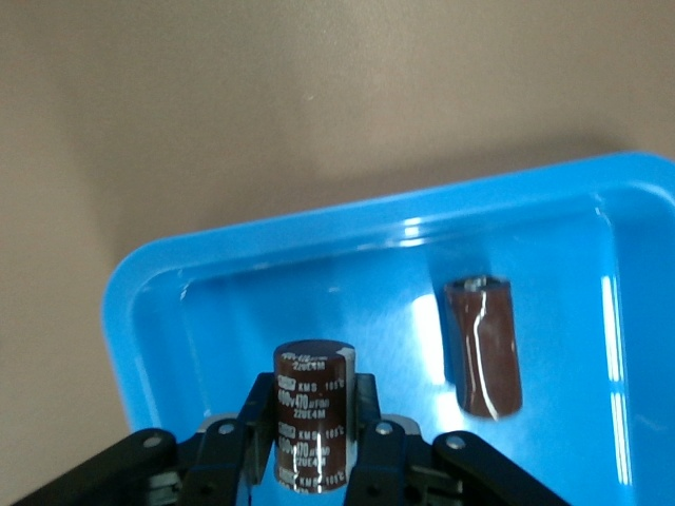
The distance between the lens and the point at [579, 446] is 21 centimetres.
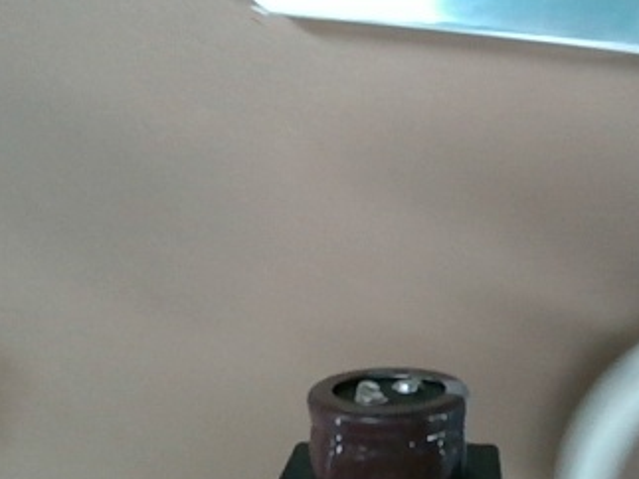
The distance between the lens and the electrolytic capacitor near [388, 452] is 13 centimetres.
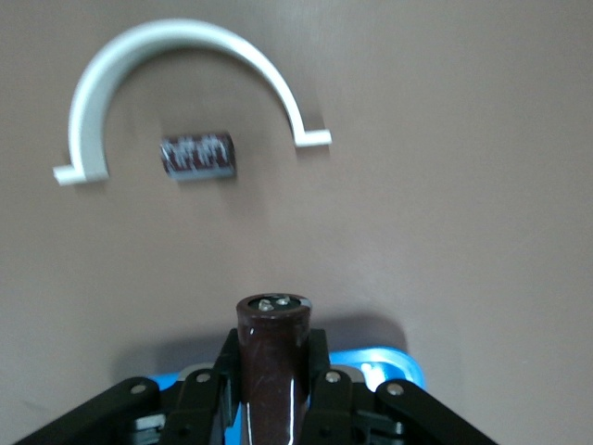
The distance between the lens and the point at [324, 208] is 28 centimetres.
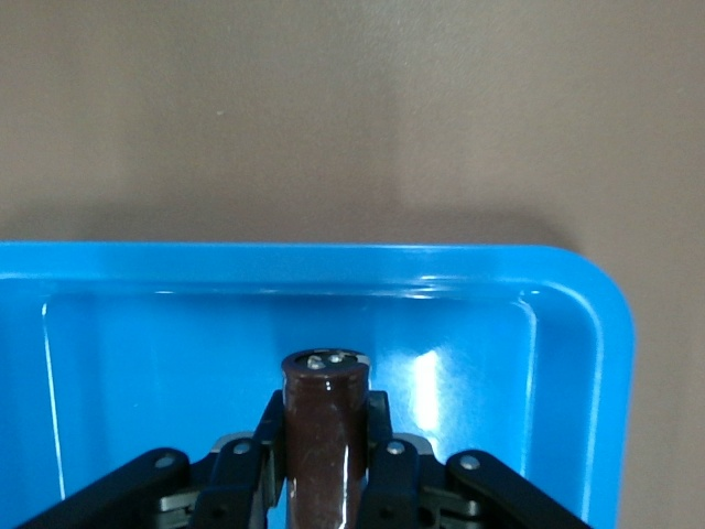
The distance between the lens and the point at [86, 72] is 17 centimetres.
